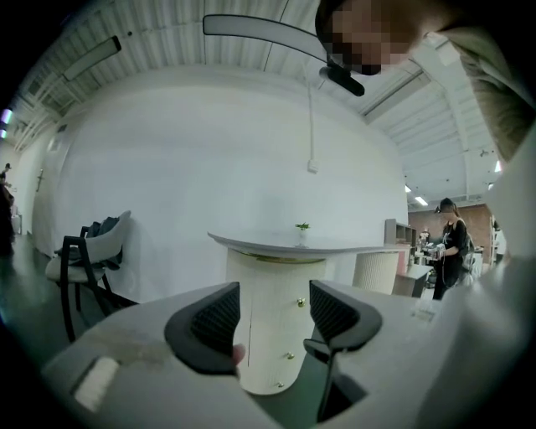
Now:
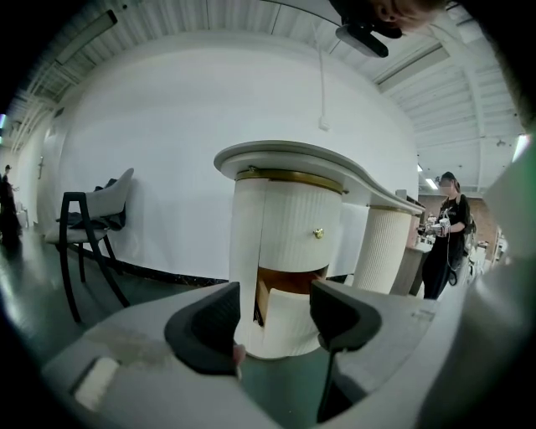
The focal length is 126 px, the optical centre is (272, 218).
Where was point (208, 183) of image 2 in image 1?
[203, 229]
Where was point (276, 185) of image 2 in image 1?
[264, 265]
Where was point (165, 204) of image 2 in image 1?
[161, 246]
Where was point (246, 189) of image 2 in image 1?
[237, 262]
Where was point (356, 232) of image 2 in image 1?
[347, 266]
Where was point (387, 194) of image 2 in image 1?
[372, 248]
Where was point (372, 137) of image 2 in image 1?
[359, 171]
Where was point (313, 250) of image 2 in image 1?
[298, 314]
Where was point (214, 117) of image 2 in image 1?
[208, 163]
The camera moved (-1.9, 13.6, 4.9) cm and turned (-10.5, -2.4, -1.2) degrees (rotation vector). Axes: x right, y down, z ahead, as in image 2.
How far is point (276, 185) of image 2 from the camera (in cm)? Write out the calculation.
Same point in image 1: (264, 265)
Lens distortion: small
Corrected for the turn = (264, 265) rotated by (10.5, 2.4, 1.2) degrees = (269, 240)
Shift in y = 240 - 185 = 55 px
Pixels from centre = 240 - 218 = 22 px
Depth = (focal length * move down - pixels from centre * move ahead) / shift = (126 * 13.6 - 22 * 4.9) / 55 = (1713.6 - 107.8) / 55 = 1605.8 / 55 = 29.2 cm
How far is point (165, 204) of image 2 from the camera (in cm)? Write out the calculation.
Same point in image 1: (161, 246)
Lens distortion: too large to triangulate
Depth: about 65.6 cm
